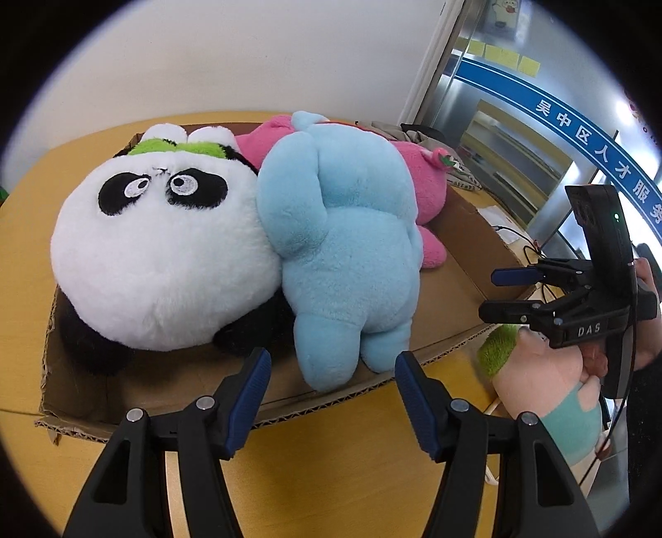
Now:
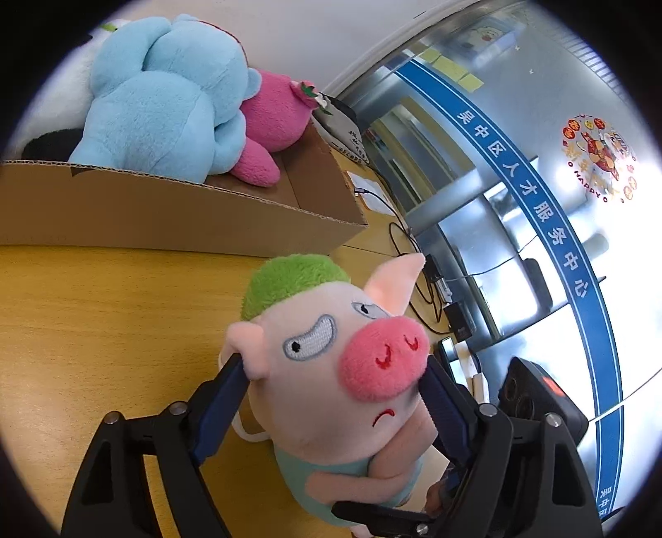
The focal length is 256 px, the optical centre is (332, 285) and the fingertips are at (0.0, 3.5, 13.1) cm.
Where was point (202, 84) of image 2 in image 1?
[397, 212]
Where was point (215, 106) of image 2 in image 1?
[407, 227]
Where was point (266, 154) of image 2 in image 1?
[430, 236]
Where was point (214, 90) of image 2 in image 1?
[406, 213]
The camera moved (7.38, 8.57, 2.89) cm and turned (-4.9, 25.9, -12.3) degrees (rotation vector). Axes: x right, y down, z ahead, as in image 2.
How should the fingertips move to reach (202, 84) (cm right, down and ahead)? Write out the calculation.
In image 1: (397, 212)
Lens distortion: too large to triangulate
Depth ≈ 11.4 cm
Right of the camera ≈ -8.7 cm
Down from the camera ≈ -13.5 cm
From the fingertips = (right, down, depth) - fingertips = (-8.7, -13.5, 11.4) - (0.0, 3.5, 13.1) = (-8.7, -17.0, -1.7) cm
Would closing now pinch that exact spot? no
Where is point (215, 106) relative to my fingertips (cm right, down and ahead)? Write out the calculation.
In image 1: (407, 227)
Lens distortion: too large to triangulate
Depth ≈ 14.2 cm
Right of the camera ≈ -8.8 cm
Down from the camera ≈ -13.4 cm
From the fingertips = (right, down, depth) - fingertips = (-8.8, -13.4, 14.2) - (0.0, 3.5, 13.1) = (-8.8, -16.9, 1.1) cm
Would closing now pinch that exact spot? no
